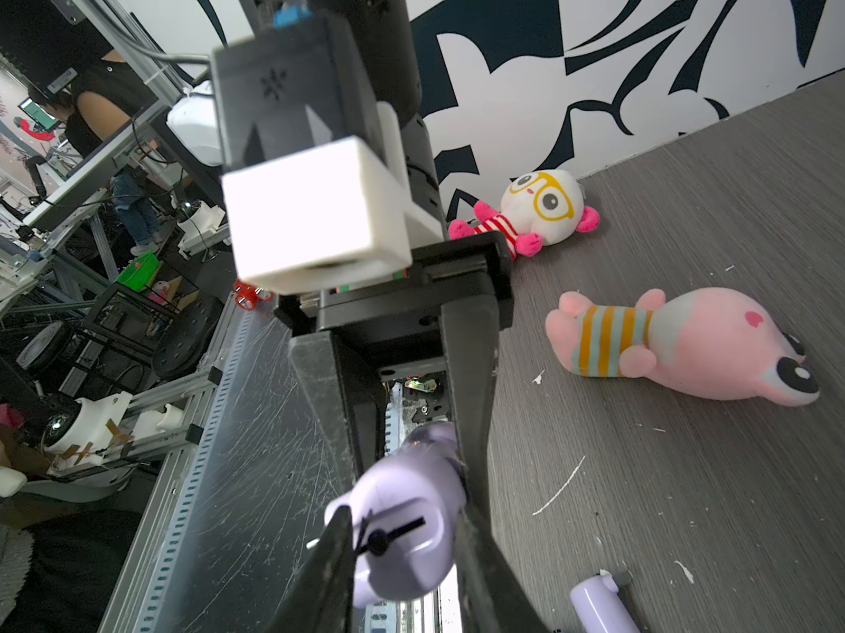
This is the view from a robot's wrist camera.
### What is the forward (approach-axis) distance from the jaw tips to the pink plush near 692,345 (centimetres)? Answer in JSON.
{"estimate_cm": 20.4}

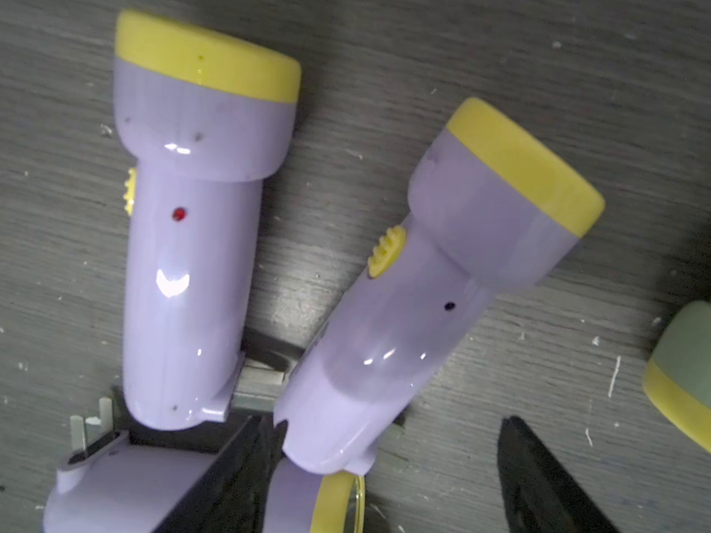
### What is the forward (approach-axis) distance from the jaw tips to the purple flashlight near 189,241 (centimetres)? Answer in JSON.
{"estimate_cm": 2.6}

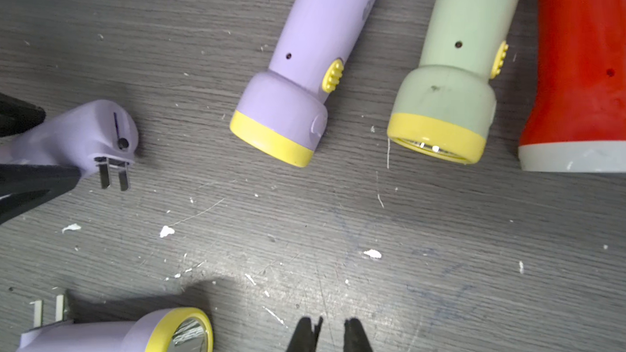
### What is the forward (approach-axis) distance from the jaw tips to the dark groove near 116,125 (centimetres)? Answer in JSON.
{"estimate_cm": 10.4}

